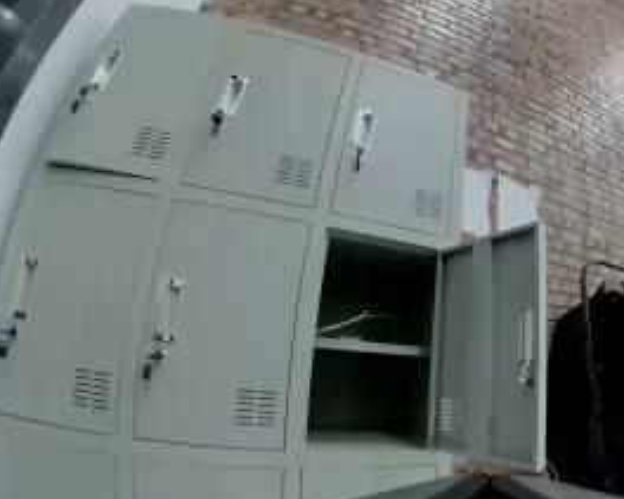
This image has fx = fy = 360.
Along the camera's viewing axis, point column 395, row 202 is 759 millimeters out.
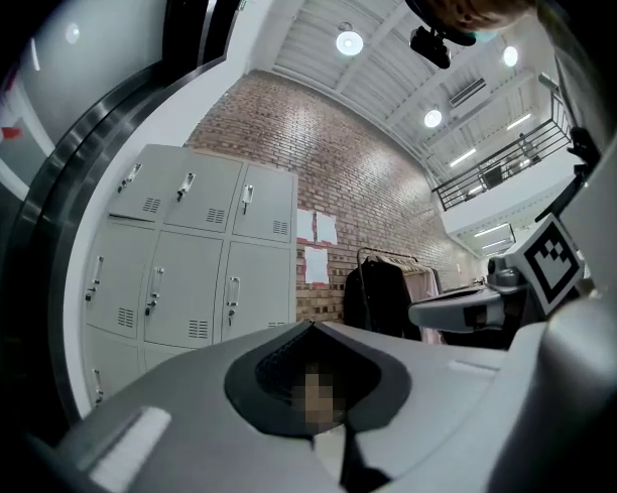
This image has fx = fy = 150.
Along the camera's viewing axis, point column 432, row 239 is 2527 millimeters out.
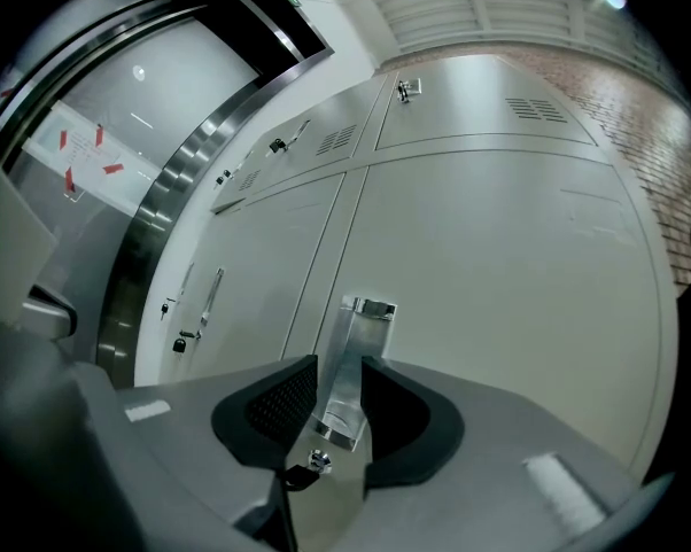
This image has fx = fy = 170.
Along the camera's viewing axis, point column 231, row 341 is 189 millimeters out.
